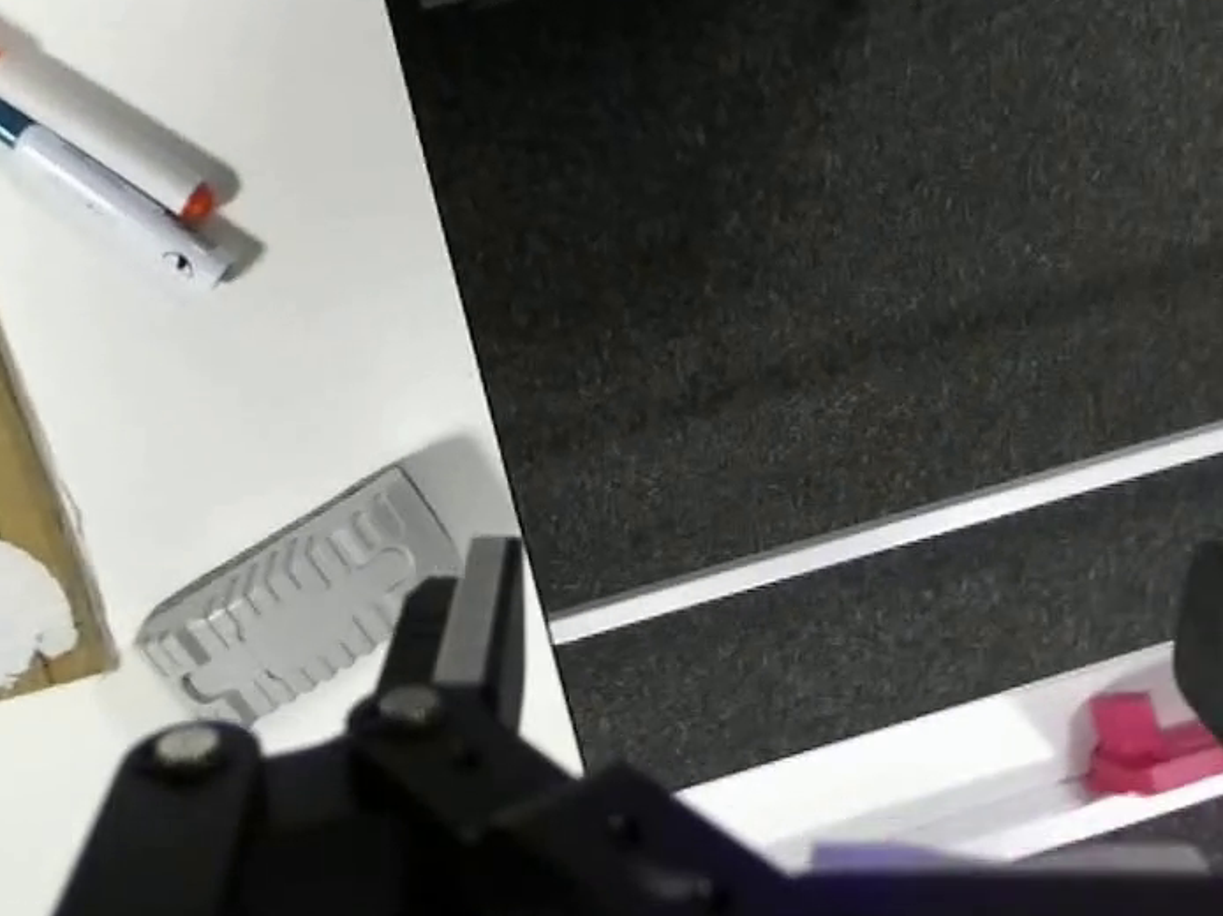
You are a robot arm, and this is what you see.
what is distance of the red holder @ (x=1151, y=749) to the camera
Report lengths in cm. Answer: around 69.5 centimeters
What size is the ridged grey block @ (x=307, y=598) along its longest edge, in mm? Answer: around 132 millimeters
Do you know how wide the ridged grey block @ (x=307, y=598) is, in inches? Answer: around 2.6 inches
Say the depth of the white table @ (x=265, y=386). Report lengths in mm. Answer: around 536 millimeters
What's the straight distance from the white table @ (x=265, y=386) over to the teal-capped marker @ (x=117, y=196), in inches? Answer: around 3.9 inches
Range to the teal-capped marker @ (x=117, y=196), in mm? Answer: around 493 millimeters
